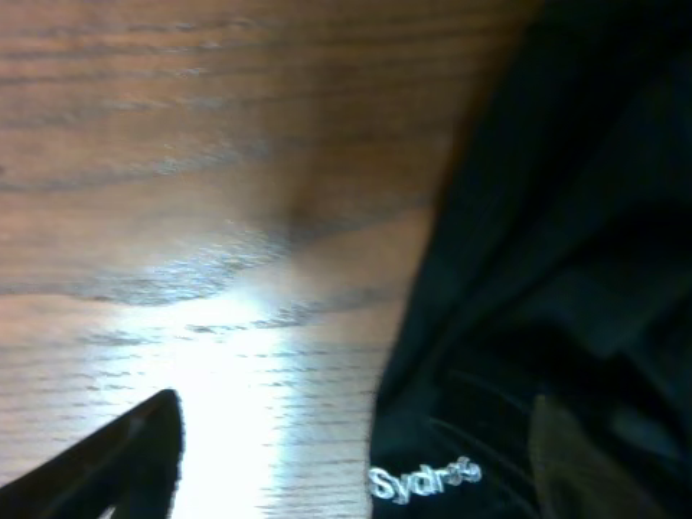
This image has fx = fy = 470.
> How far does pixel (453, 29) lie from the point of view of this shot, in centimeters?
Somewhere near 12.5cm.
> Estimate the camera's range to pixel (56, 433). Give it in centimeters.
Pixel (56, 433) sits about 15.5cm away.
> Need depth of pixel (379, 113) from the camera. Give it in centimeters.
Pixel (379, 113) sits about 13.1cm away.
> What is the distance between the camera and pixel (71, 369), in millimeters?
Pixel (71, 369) sits about 150mm away.
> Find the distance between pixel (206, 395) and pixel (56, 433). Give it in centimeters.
Roughly 5.2cm in a straight line.
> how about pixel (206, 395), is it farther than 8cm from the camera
yes
